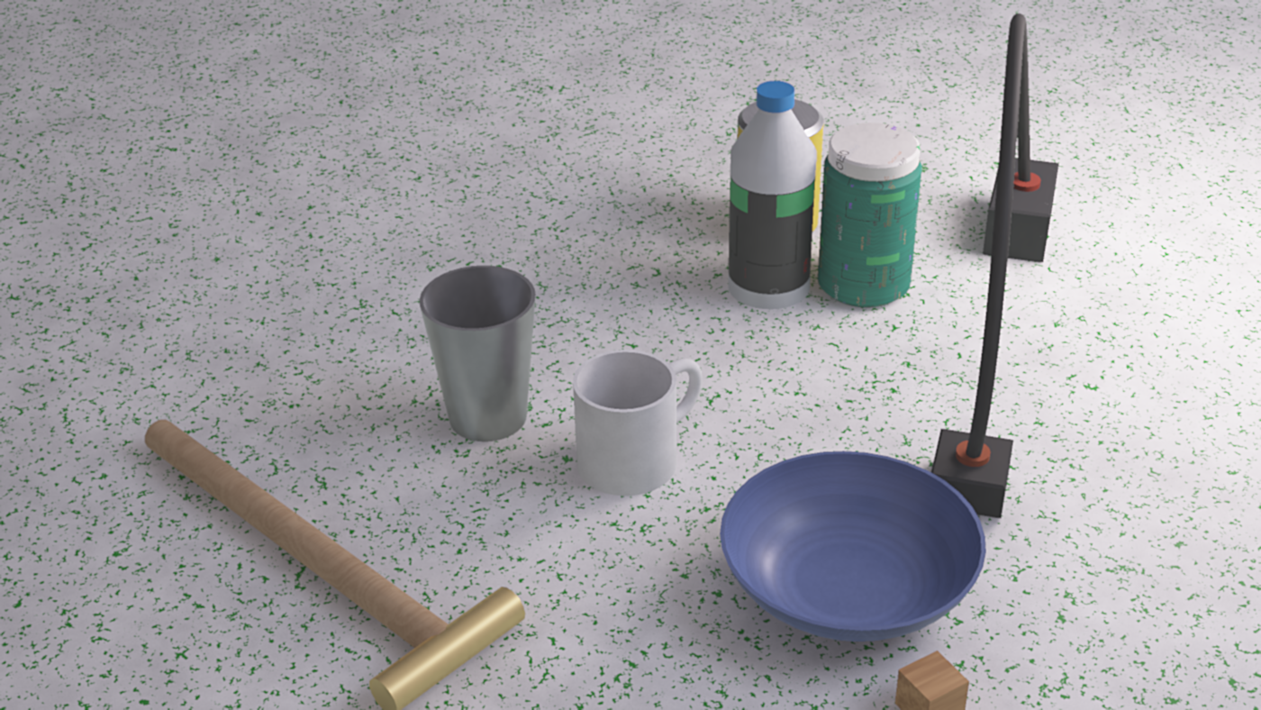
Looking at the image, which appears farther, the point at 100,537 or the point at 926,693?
the point at 100,537

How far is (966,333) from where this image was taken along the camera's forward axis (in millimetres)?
1373

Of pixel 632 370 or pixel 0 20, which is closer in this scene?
pixel 632 370

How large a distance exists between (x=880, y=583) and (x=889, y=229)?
0.34 meters

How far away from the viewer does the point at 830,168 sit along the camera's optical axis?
135.4cm

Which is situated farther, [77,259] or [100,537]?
[77,259]

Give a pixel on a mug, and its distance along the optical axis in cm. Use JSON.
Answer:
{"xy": [630, 435], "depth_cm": 118.7}

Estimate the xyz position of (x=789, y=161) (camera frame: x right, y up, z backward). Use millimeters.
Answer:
(125, 152, -1331)

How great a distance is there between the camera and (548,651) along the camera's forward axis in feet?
3.60

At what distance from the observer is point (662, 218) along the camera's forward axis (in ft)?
5.01

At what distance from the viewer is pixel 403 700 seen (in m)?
1.05

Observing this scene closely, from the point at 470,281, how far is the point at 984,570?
430mm

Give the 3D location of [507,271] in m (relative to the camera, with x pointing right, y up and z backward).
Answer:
(-0.092, 0.062, -1.258)

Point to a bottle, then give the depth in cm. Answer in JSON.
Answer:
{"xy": [771, 204], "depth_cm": 134.7}

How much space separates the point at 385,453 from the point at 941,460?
1.343ft

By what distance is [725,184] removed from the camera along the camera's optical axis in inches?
61.91

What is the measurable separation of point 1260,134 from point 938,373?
0.52m

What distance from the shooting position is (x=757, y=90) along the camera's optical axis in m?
1.32

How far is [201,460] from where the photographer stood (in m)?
1.22
